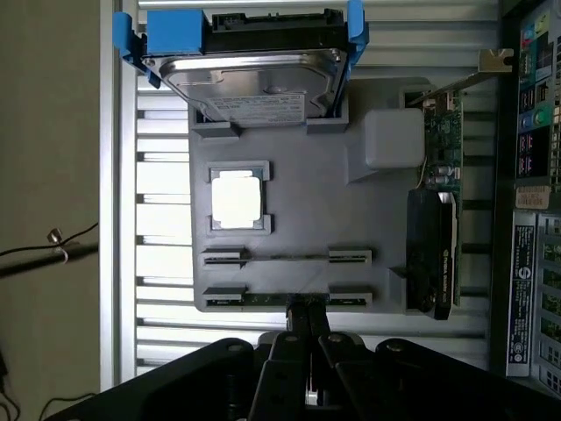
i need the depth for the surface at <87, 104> Around 120.3cm
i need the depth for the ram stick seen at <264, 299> Around 30.4cm
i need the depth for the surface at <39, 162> Around 122.8cm
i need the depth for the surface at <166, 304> Around 33.0cm
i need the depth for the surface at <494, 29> Around 29.9cm
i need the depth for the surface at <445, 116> Around 23.3cm
